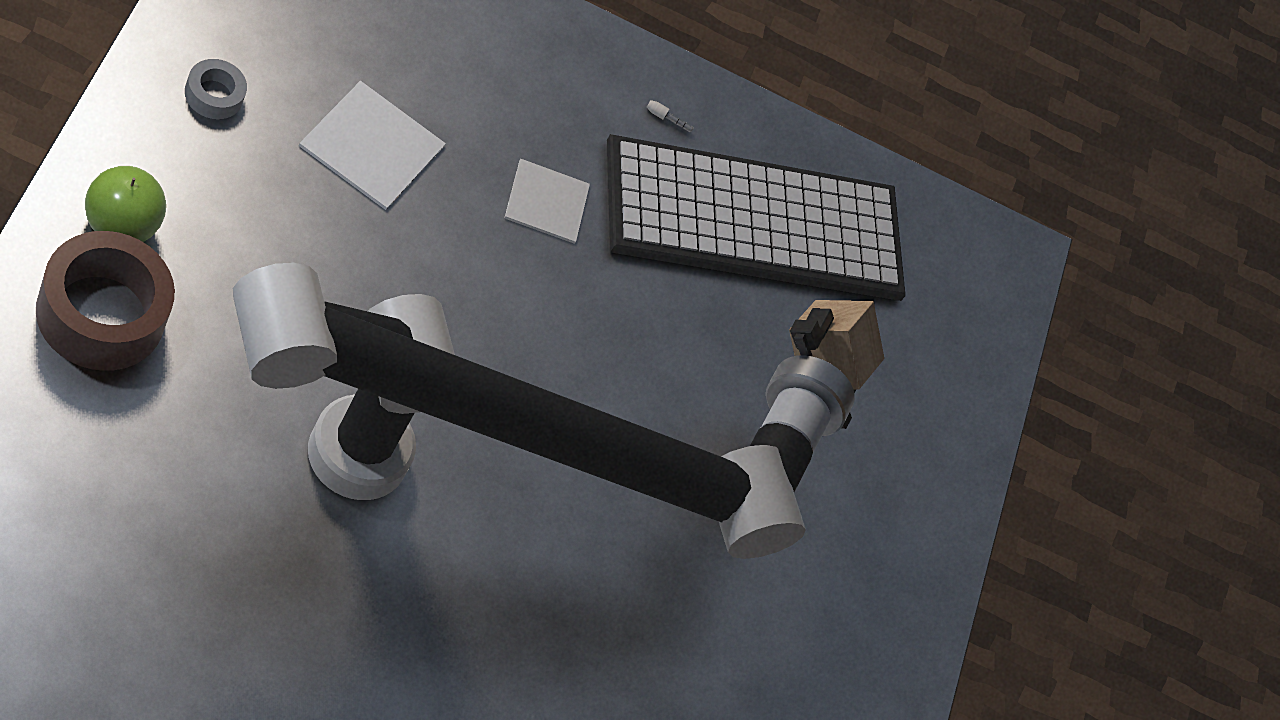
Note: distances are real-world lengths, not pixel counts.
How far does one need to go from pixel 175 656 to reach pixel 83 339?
0.279 metres

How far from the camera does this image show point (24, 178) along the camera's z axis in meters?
3.172

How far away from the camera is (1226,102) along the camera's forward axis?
3.978m

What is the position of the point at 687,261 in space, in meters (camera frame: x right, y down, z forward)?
(0.045, -0.093, 2.415)

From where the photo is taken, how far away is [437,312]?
2.049 m

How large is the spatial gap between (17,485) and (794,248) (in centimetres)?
78.7

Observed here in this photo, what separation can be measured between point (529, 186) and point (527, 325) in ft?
0.499

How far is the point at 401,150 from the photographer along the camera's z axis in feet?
7.779

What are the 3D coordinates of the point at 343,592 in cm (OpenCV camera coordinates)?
(-24.8, 19.4, 212.8)

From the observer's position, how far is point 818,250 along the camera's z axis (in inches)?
97.05

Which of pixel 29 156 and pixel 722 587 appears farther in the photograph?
pixel 29 156

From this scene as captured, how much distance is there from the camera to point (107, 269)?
7.185ft

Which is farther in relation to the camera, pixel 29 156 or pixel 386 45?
pixel 29 156

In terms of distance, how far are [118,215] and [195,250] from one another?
0.093 m

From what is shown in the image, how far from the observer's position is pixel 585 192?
2.421 m

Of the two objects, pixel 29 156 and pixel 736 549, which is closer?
pixel 736 549

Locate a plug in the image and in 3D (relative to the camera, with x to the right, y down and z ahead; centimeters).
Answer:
(664, 112), at (2.4, -24.2, 249.4)

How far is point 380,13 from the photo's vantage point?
245.0 cm
